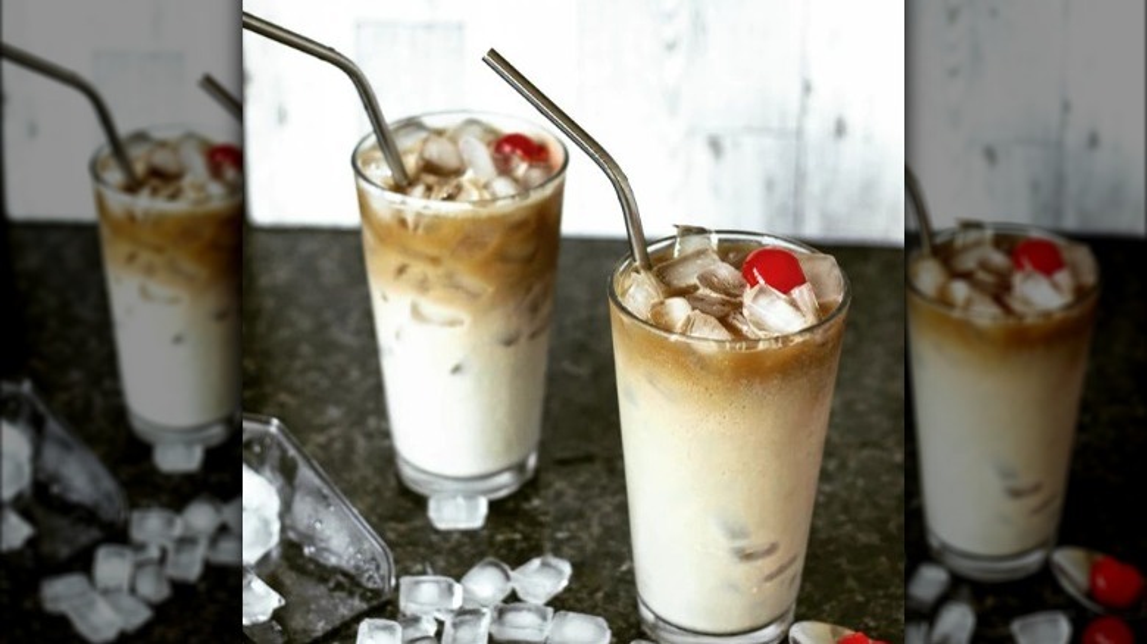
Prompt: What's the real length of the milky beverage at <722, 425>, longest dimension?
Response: 0.144 m

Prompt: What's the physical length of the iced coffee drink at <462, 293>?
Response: 0.153 m

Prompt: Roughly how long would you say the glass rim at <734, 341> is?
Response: 0.086 m

